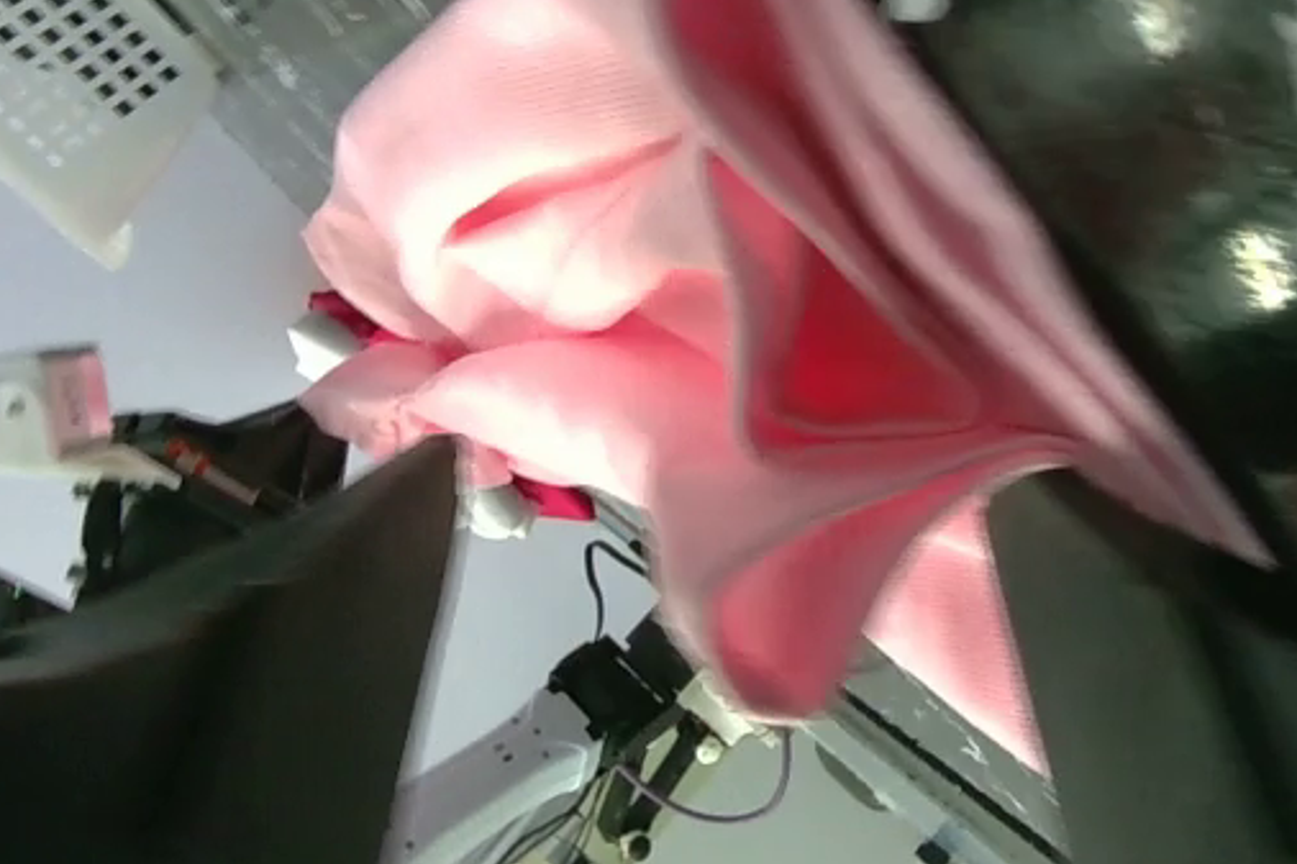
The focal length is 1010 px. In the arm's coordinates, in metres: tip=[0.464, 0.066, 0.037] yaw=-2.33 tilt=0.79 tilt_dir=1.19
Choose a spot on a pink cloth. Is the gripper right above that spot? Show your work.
Pink cloth: pixel (713, 270)
Spot straight below the gripper: (848, 321)
Offset right in the image ~ -0.009 m
Offset up in the image ~ 0.033 m
Image right, in the arm's axes = (cos(yaw), sin(yaw)) = (cos(-2.33), sin(-2.33)) = (-0.688, -0.725)
Image up, in the arm's axes = (-sin(yaw), cos(yaw)) = (0.725, -0.688)
Move = offset right * image right + offset up * image up = -0.009 * (-0.688, -0.725) + 0.033 * (0.725, -0.688) = (0.030, -0.016) m
Target = tip + move = (0.464, 0.066) + (0.030, -0.016) = (0.494, 0.050) m
Distance to move = sqrt(0.030**2 + (-0.016)**2) = 0.034 m
Lined up (within 0.02 m)? 0.034 >= 0.02, so no
